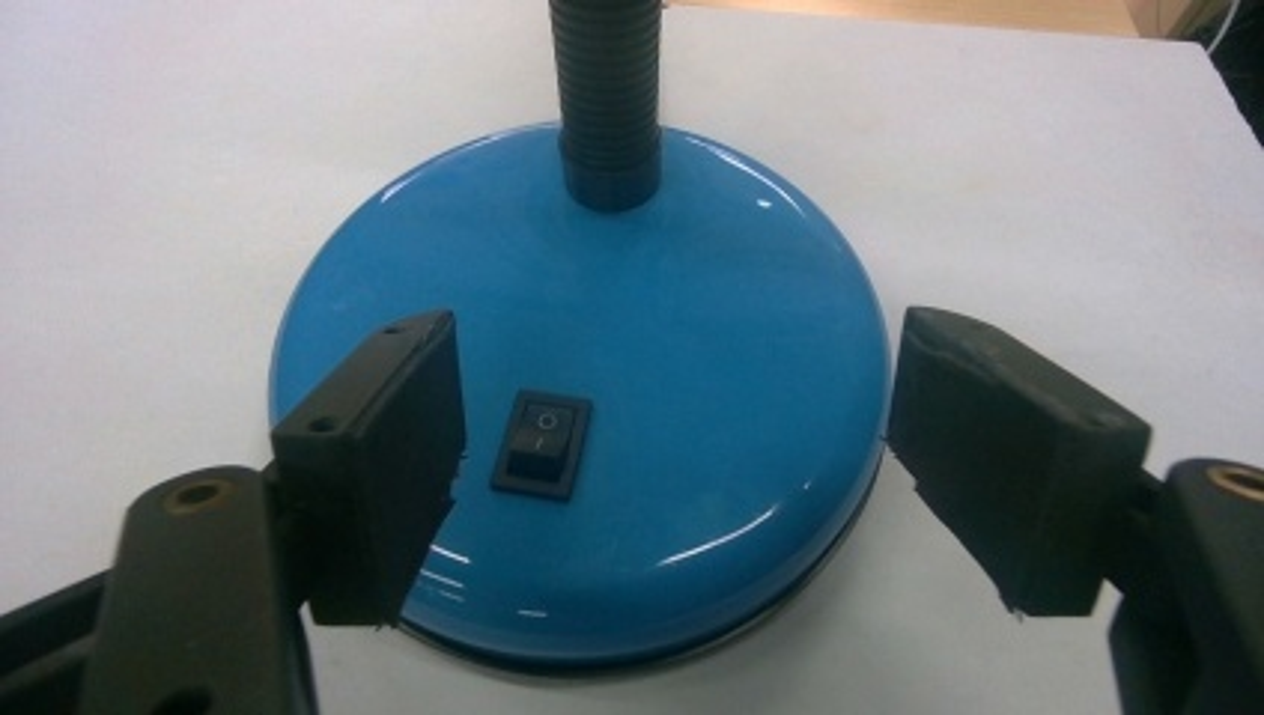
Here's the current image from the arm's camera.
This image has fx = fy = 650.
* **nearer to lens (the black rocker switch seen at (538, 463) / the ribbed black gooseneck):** The black rocker switch
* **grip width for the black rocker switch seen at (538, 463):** 0.014 m
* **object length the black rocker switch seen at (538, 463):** 0.020 m
